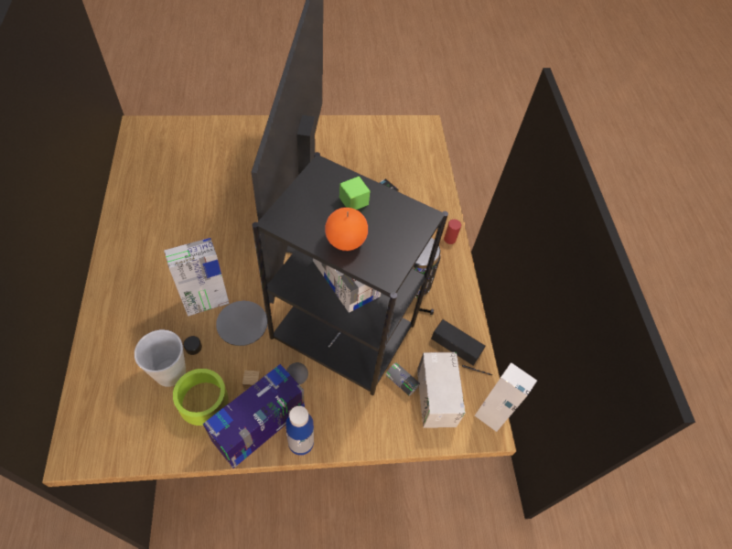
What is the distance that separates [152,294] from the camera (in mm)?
1177

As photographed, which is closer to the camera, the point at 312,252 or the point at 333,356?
the point at 312,252

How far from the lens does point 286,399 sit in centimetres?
97.0

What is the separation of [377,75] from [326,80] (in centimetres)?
25.6

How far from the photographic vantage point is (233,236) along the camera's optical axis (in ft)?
4.178

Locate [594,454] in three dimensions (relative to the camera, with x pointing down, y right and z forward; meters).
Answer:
(0.401, 0.509, 1.257)

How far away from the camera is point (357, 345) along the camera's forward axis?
113.4cm

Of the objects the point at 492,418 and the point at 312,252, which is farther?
the point at 492,418

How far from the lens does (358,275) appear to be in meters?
0.799

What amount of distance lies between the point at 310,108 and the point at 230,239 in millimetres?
340

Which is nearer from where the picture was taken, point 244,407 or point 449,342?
point 244,407

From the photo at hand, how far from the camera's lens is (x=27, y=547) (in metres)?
1.550

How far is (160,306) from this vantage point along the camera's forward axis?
3.814 ft

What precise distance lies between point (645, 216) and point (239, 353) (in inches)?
77.04

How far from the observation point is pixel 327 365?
110.6 centimetres

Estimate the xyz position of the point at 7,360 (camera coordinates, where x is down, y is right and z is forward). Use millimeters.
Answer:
(133, -549, 864)

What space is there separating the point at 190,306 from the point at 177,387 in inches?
7.02
